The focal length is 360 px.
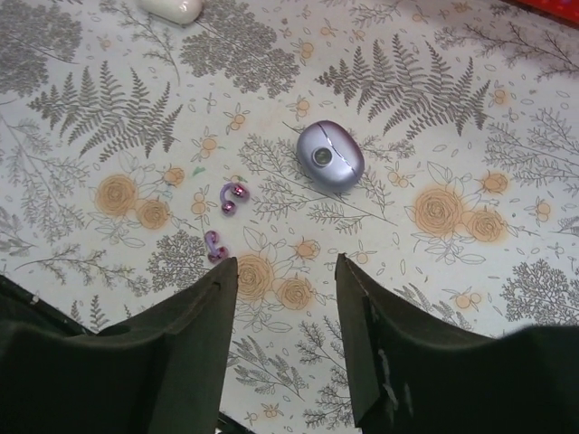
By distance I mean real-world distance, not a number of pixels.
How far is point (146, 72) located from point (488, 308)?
1.243 ft

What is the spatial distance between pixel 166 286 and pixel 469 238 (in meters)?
0.265

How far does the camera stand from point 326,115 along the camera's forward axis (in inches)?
12.87

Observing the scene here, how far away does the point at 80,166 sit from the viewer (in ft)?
1.101

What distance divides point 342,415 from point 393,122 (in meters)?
0.254

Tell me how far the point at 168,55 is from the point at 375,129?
0.706ft

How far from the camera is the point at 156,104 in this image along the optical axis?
1.117 feet

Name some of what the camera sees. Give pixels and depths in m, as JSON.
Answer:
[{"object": "charging case", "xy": [330, 154], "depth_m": 0.291}, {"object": "earbuds", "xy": [232, 195], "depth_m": 0.320}, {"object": "tabletop", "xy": [470, 108], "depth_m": 0.318}]

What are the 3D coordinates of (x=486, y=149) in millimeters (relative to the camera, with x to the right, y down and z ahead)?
(173, -63, 311)

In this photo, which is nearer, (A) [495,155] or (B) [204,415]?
(B) [204,415]

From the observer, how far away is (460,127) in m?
0.316

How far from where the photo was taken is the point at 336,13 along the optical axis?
34.3cm

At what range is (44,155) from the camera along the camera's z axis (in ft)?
1.115

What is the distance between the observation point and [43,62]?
0.357 metres

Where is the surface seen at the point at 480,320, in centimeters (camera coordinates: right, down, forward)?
(15.7, 8.2, 28.9)

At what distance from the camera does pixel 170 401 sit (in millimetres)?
68

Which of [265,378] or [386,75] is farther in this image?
[386,75]

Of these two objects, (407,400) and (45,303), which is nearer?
(407,400)
